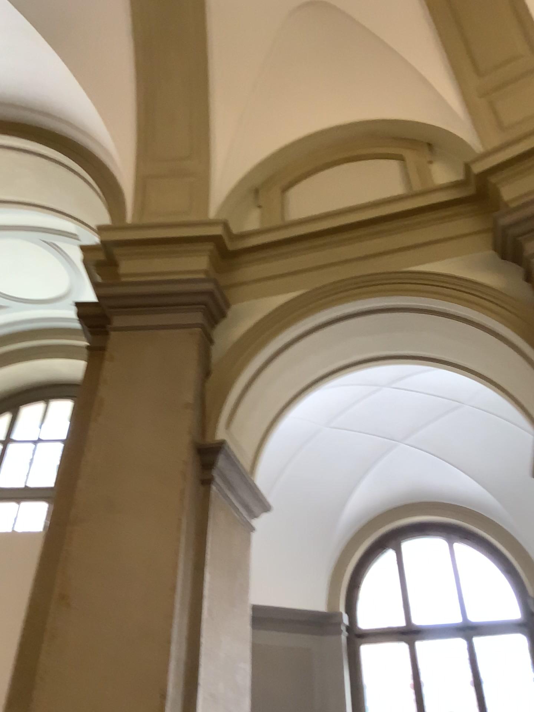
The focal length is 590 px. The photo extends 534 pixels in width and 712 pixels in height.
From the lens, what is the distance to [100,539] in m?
2.72

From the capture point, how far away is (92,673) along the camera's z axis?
7.84ft

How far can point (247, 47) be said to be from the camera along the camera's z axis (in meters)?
4.34

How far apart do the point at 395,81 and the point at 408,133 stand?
389 mm

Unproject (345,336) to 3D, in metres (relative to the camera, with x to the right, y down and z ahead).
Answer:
(0.48, -0.11, 3.72)

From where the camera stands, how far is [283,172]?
4.41 metres

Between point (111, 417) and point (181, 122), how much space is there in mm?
2355

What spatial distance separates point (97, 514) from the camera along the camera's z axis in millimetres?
2805

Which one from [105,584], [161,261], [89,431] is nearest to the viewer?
[105,584]

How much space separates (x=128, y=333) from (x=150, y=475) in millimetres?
957

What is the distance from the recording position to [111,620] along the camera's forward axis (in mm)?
2502

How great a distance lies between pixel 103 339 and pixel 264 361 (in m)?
0.97

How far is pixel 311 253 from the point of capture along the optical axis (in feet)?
12.4

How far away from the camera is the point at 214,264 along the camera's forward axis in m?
3.92

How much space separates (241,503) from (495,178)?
2418 millimetres

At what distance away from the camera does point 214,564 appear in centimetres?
300

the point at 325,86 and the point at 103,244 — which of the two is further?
the point at 325,86

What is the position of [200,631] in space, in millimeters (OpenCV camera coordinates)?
(-316, 1290, 2756)

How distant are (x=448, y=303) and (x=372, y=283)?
451mm

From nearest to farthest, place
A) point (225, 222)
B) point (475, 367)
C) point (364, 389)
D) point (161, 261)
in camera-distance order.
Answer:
point (475, 367), point (161, 261), point (225, 222), point (364, 389)

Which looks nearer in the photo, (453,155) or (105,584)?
(105,584)

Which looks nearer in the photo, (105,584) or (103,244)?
(105,584)

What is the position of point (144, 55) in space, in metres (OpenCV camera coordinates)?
(-0.91, -2.19, 4.34)
